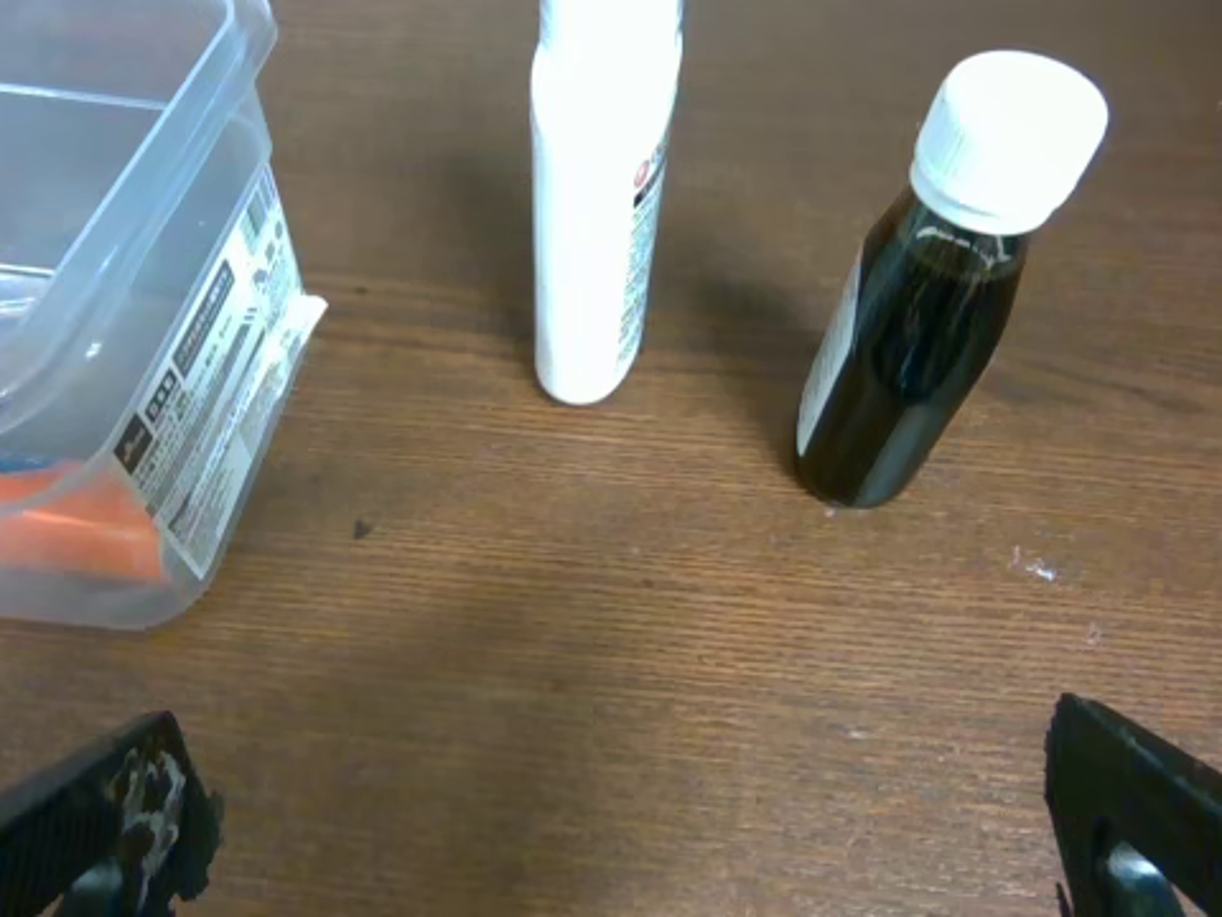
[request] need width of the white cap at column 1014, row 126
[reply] 3.0 cm
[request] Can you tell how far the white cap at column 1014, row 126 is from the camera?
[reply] 14.9 cm
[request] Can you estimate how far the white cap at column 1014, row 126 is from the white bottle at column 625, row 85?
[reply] 7.4 cm
